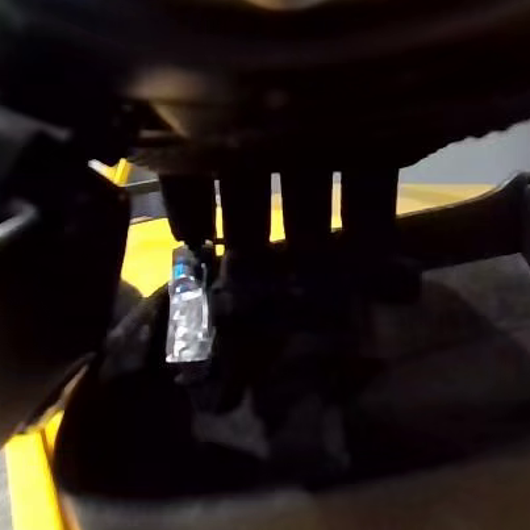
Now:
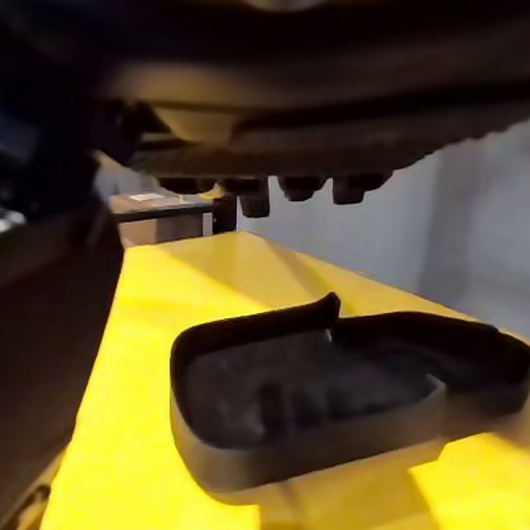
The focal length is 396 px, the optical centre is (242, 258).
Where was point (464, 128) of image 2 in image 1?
on the gripper
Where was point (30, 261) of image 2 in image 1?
on the gripper
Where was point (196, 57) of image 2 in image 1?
on the gripper
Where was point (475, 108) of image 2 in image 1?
on the gripper
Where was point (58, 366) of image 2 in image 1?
on the gripper
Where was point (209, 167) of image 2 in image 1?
on the gripper
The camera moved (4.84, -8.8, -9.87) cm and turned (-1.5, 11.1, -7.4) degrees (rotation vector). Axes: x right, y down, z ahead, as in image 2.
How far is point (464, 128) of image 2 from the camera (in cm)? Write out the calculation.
Match in image 1: it moves with the camera, so can't triangulate
Depth by eye ~ 6.2 cm
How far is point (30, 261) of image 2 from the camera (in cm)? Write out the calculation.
Match in image 1: it moves with the camera, so can't triangulate
Depth by eye ~ 5.3 cm
